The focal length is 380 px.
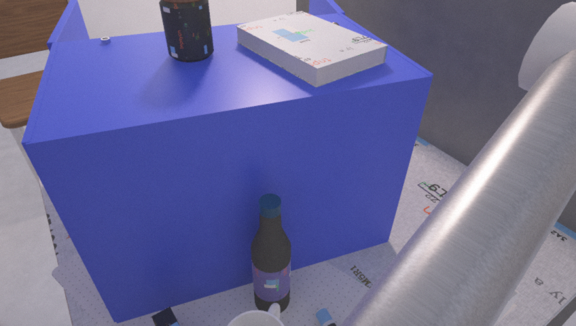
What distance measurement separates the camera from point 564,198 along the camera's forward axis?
224 millimetres

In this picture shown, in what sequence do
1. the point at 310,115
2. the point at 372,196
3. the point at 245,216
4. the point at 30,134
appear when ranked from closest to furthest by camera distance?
the point at 30,134 → the point at 310,115 → the point at 245,216 → the point at 372,196

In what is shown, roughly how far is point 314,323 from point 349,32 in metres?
0.464

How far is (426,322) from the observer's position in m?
0.176

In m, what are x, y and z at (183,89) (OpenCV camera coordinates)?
(-0.134, -0.095, 0.488)

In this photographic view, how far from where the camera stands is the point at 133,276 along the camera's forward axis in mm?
558

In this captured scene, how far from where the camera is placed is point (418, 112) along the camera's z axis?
0.561 m

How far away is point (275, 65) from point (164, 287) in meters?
0.384

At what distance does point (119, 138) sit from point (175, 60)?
0.614ft

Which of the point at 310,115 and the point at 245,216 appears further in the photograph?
the point at 245,216

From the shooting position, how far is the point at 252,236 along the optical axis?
59.7 cm

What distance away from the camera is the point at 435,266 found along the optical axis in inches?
7.58

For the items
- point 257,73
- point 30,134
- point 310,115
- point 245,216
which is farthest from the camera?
point 245,216

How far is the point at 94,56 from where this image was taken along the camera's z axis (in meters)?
0.565

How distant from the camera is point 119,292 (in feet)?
1.863

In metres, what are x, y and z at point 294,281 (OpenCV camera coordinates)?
(0.011, 0.211, 0.675)

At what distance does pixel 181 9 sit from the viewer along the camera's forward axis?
1.645ft

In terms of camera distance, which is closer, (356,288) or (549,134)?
(549,134)

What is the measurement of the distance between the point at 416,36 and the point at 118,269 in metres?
0.826

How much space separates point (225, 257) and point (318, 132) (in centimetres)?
25.5

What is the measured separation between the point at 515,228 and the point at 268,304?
18.50 inches

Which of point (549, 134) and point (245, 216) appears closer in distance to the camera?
point (549, 134)

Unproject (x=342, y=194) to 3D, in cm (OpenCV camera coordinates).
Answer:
(8.7, 5.1, 61.3)
